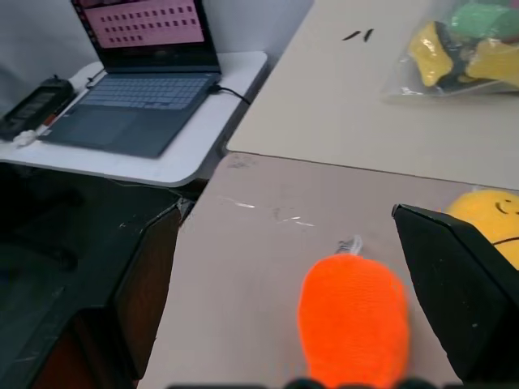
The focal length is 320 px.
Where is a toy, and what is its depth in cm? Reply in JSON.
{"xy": [353, 331], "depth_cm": 18.7}
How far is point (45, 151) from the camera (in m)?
0.704
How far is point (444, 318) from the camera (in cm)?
7.6
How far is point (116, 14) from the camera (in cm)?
69.1
